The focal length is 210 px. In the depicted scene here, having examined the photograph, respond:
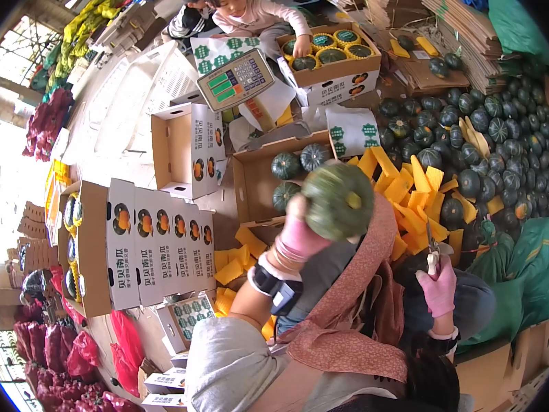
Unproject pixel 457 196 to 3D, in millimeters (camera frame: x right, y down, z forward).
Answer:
(680, -40, 560)

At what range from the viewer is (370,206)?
253mm

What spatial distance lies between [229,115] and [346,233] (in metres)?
0.829

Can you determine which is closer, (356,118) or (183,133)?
(356,118)

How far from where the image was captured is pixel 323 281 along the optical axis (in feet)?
1.240

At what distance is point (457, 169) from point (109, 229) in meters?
1.167

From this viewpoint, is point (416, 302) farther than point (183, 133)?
No

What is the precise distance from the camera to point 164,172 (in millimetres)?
858

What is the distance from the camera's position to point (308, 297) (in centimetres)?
40.1

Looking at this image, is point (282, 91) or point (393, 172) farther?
point (282, 91)

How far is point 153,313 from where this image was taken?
917 millimetres

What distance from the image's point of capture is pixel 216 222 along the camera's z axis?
900 mm

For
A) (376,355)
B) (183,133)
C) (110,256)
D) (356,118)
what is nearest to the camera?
(376,355)

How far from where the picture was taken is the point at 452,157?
23.54 inches

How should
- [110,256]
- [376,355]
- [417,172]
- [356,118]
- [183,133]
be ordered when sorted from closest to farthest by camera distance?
[376,355] → [110,256] → [417,172] → [356,118] → [183,133]

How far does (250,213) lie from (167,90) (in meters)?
0.742

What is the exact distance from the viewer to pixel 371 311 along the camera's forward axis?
0.424 meters

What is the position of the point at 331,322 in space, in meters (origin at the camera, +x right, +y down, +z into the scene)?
(0.127, 0.254, 0.398)

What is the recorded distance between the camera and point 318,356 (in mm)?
208

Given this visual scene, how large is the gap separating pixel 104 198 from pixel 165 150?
1.574 ft

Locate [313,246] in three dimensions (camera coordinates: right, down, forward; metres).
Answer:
(0.060, 0.062, 0.314)

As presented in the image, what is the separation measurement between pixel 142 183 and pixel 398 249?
132.3 cm

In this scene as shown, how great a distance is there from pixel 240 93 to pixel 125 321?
4.482 feet
